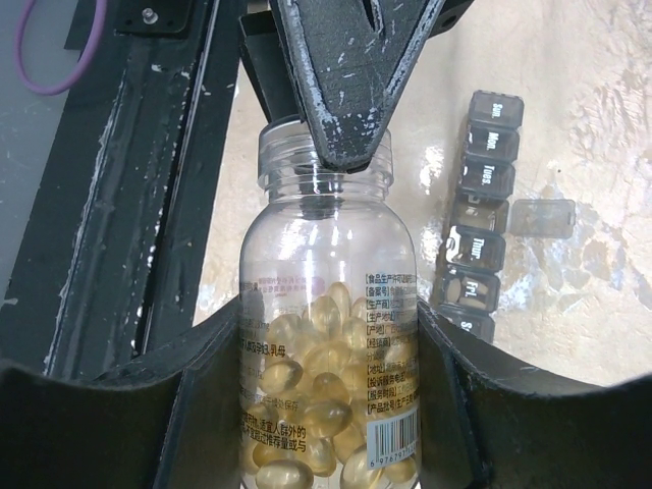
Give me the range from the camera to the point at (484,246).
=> About 27.7 cm from the camera.
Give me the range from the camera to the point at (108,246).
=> About 31.7 cm from the camera.
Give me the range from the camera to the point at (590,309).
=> About 28.3 cm from the camera.
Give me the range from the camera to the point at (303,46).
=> About 9.4 cm from the camera.
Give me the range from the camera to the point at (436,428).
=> About 9.4 cm from the camera.
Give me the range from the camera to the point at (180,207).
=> About 32.9 cm from the camera.
